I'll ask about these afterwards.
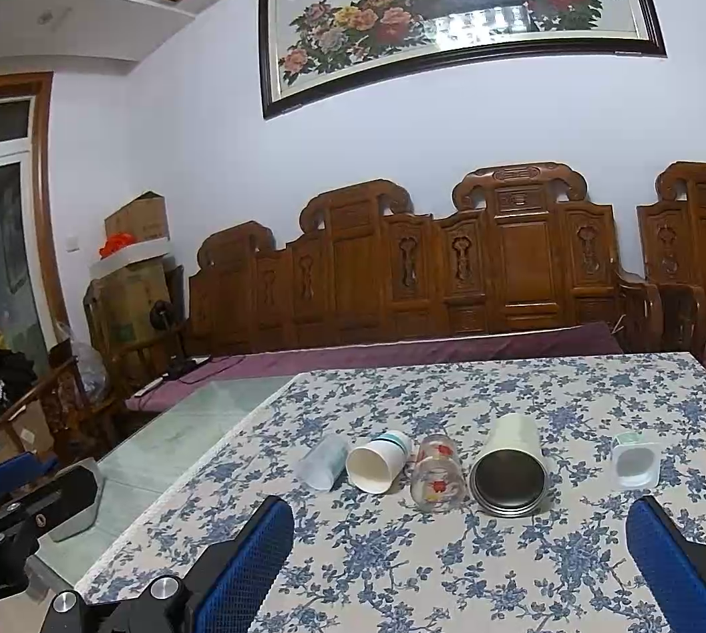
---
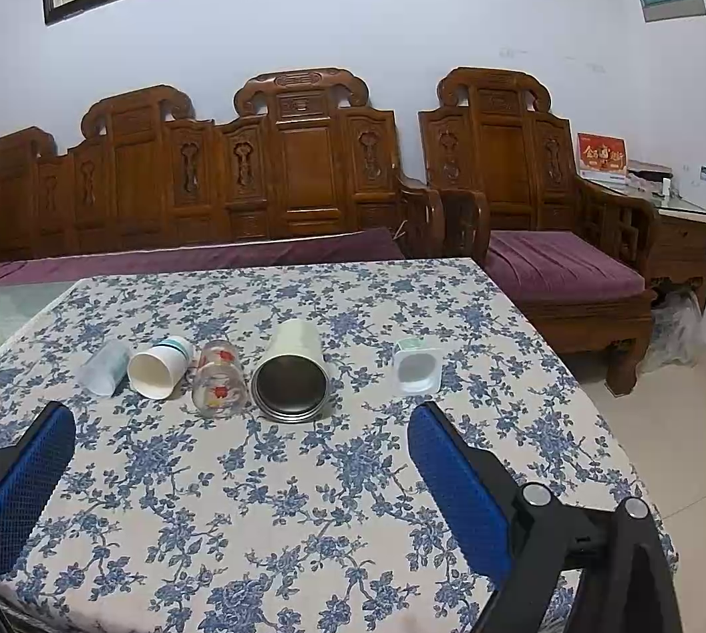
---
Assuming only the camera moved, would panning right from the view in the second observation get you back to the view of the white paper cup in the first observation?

no

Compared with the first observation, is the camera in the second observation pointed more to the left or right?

right

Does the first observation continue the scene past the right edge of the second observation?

no

